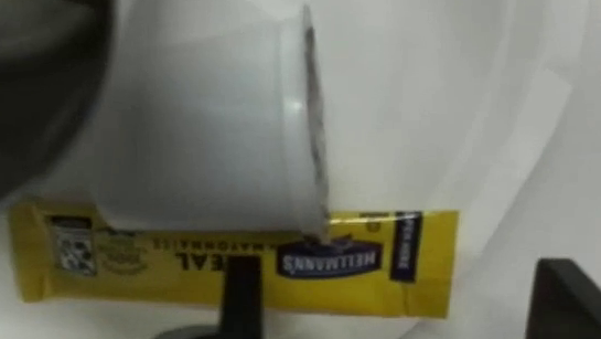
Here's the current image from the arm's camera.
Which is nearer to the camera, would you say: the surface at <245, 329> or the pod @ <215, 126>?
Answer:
The surface at <245, 329>
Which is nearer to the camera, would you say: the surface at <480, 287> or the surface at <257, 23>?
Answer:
The surface at <257, 23>
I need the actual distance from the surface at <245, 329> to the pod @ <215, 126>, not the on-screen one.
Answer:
0.041m
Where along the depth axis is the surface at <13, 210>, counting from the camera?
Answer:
0.188m
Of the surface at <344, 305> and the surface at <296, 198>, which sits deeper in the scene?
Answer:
The surface at <344, 305>
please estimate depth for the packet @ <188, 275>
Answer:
0.197m
